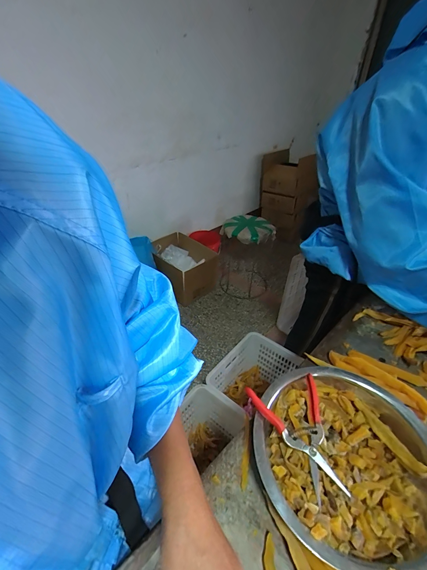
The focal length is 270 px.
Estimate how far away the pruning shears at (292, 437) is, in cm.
42.2
